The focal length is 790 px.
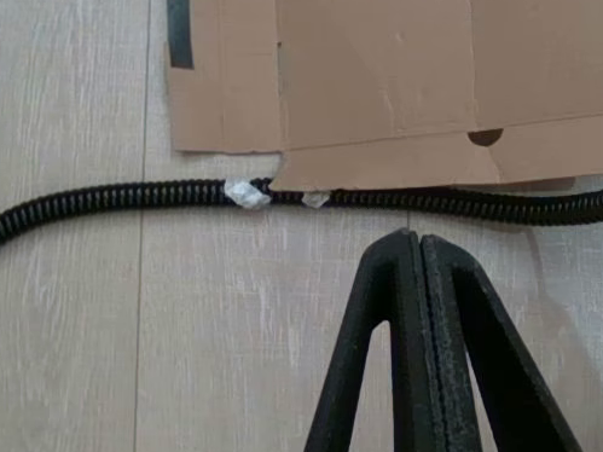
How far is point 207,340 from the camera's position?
2.021 ft

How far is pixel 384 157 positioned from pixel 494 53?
4.22 inches

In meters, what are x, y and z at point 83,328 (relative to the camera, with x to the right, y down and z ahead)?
(-0.170, 0.081, 0.622)

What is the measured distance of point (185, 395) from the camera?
0.613m

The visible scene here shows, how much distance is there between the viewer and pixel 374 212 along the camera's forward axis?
616 mm

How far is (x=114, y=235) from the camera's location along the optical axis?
24.68 inches

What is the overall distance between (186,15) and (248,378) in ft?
0.951

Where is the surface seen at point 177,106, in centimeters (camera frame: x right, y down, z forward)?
(-9.7, -9.2, 63.4)

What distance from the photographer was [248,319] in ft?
2.020

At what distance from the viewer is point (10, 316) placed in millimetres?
626

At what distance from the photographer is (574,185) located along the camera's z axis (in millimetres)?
608

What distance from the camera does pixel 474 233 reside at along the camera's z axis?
1.999 feet

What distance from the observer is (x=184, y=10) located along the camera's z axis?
64.0 cm

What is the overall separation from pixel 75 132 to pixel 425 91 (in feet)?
0.901

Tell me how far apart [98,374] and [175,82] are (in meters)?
0.236

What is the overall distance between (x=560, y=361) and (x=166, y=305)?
1.023 ft

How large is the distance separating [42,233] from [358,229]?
0.809 ft

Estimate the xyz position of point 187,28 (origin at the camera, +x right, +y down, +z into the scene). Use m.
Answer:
(-0.088, -0.154, 0.638)
